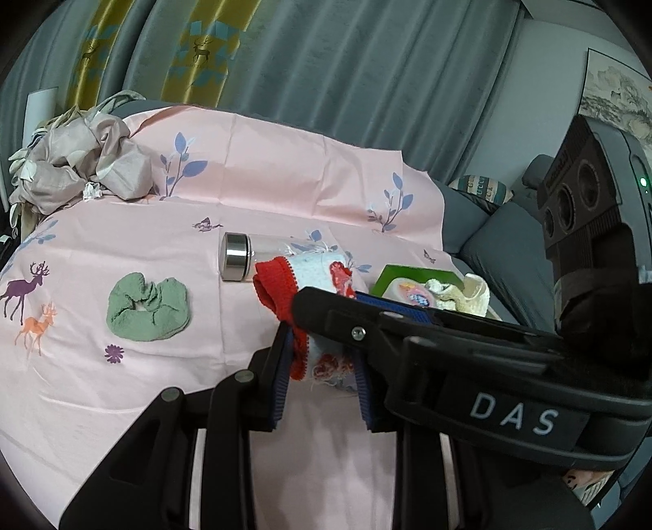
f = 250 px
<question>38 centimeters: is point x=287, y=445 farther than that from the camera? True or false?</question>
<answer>False.</answer>
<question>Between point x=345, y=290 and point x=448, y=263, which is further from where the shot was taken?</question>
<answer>Point x=448, y=263.</answer>
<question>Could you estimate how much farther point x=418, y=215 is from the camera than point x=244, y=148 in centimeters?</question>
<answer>23.4 centimeters.</answer>
